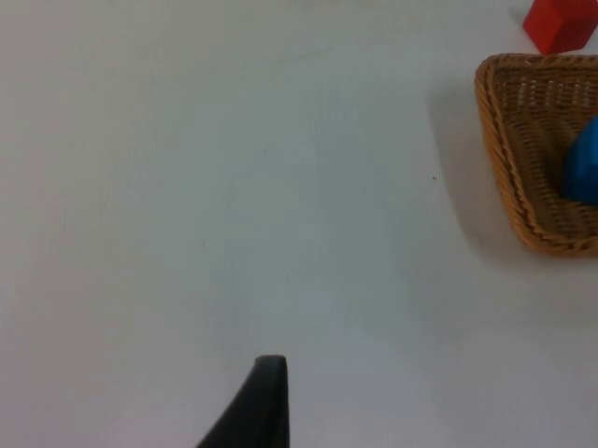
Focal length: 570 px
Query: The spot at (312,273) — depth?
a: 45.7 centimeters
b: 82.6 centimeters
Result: a: 45.7 centimeters
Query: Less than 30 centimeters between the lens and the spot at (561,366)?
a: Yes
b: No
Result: b: No
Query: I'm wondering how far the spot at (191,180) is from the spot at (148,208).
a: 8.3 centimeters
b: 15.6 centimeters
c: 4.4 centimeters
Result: c: 4.4 centimeters
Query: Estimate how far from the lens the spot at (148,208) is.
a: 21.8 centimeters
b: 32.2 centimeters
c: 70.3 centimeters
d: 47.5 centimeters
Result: d: 47.5 centimeters
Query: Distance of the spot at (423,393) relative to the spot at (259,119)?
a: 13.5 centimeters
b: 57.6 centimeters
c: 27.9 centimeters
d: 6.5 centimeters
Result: c: 27.9 centimeters
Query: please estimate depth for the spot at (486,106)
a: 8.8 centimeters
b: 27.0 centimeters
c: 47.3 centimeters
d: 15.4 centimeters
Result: c: 47.3 centimeters
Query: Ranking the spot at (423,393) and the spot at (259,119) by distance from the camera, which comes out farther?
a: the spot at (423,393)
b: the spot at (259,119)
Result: b: the spot at (259,119)
